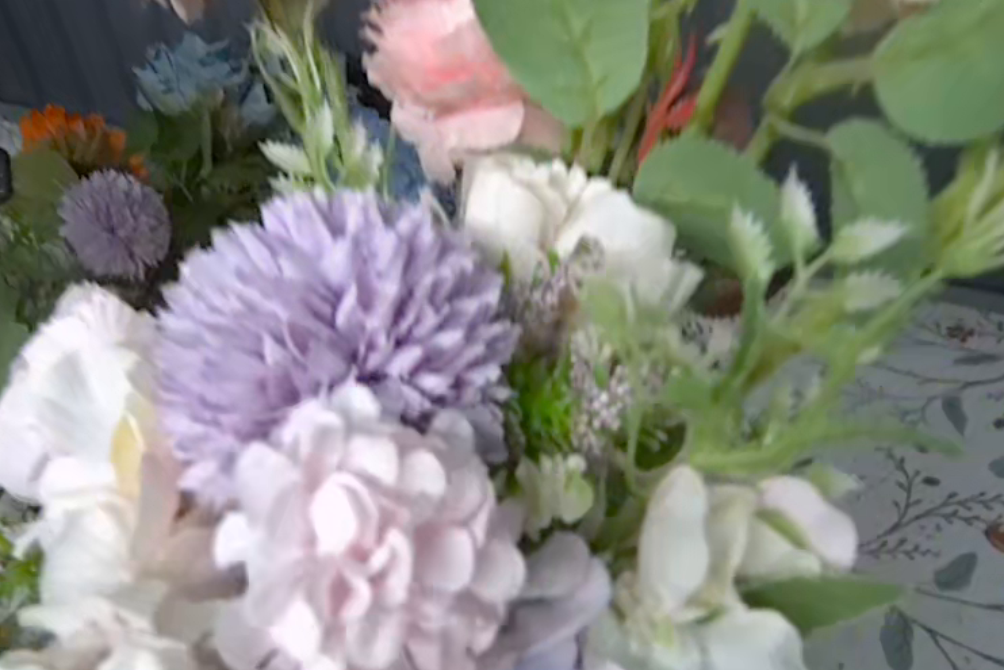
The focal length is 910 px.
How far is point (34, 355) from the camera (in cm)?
19.3
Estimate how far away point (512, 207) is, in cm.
17.7
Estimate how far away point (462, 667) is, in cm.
12.2
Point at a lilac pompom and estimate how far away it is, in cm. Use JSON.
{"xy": [333, 295], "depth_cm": 14.4}
